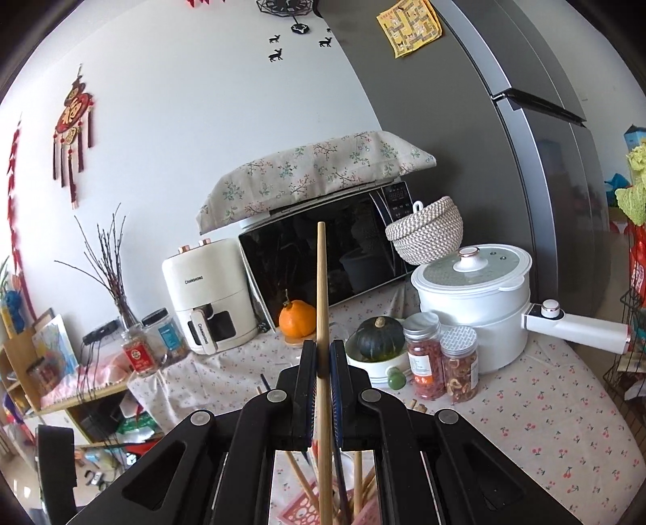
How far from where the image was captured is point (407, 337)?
353mm

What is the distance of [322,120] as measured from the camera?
0.81 m

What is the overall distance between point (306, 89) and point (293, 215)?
66.5 cm

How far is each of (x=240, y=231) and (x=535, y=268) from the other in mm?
897

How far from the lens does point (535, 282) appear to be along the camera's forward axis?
0.47 metres

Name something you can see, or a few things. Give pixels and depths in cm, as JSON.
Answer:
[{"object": "dark squash", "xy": [380, 335], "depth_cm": 45.0}, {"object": "white pot", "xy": [472, 299], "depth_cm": 31.6}, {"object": "holder stand spice jars", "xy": [424, 355], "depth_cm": 34.4}, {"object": "microwave", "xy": [350, 252], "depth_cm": 60.7}]

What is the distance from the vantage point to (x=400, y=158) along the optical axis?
0.55 metres

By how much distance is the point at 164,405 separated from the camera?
0.58m

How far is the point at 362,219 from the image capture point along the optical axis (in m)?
0.59

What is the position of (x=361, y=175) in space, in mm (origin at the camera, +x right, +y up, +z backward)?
(85, 257, -543)

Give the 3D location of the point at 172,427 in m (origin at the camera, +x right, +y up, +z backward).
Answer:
(-0.499, -0.467, -0.603)

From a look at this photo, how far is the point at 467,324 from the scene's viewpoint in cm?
33.5

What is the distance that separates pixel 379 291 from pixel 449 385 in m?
0.37

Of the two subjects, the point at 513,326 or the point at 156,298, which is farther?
the point at 156,298

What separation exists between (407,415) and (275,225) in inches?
20.72

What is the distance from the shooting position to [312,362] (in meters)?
0.10

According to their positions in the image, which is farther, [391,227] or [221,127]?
[221,127]

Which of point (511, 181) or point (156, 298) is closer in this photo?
point (511, 181)
